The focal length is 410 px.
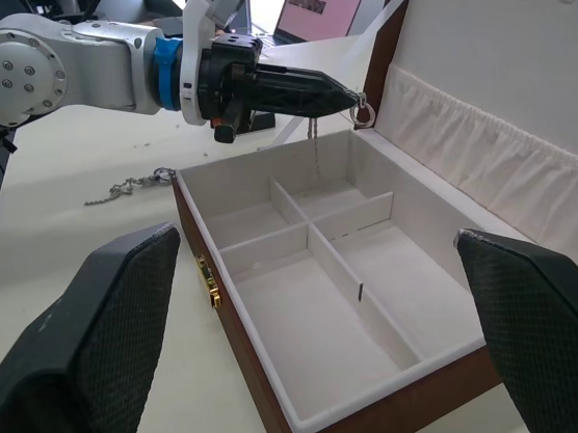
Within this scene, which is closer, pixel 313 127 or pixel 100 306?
pixel 100 306

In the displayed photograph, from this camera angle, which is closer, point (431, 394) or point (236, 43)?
point (431, 394)

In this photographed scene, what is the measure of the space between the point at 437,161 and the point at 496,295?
0.824 feet

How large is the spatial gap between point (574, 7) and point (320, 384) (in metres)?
0.254

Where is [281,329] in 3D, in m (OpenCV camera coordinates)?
(-0.005, 0.071, 0.258)

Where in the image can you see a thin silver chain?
(314,139)

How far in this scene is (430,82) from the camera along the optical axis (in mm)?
319

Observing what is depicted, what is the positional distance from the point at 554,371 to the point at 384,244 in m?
0.251

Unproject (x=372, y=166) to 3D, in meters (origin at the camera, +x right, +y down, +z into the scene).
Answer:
(0.072, -0.043, 0.353)

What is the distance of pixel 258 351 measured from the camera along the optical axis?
19.0cm

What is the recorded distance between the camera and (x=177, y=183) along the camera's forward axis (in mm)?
315

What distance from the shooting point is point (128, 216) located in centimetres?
36.3

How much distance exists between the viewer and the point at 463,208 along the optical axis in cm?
27.9

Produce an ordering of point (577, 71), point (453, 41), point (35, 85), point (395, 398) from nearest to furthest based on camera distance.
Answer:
point (395, 398) → point (577, 71) → point (35, 85) → point (453, 41)

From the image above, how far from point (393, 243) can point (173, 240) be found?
24.7cm

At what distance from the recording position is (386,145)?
354 mm

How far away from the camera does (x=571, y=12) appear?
224 mm

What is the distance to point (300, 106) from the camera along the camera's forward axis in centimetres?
28.6
